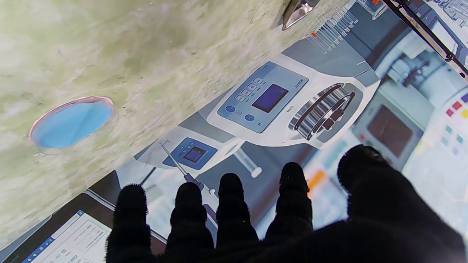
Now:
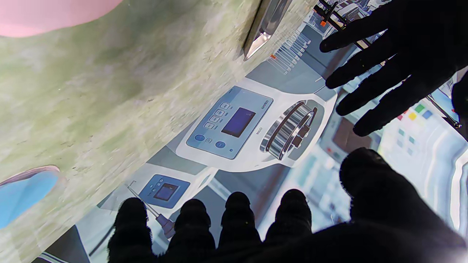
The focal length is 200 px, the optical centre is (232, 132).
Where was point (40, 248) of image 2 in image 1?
[86, 183]
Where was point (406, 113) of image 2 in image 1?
[459, 109]
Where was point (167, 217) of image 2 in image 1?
[194, 176]
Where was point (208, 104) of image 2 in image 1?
[242, 75]
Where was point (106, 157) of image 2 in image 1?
[149, 105]
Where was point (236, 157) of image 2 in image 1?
[263, 132]
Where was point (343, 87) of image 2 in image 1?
[388, 73]
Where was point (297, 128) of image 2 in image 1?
[330, 111]
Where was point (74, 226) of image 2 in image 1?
[114, 171]
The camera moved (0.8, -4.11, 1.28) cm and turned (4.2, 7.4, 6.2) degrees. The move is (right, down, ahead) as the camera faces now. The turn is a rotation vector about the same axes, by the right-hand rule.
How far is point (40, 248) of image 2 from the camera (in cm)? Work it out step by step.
Same point in image 1: (86, 183)
Lens distortion: too large to triangulate
Depth ≈ 35.9 cm
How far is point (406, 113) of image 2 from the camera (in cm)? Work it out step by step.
Same point in image 1: (459, 109)
Lens distortion: too large to triangulate
Depth ≈ 105.1 cm
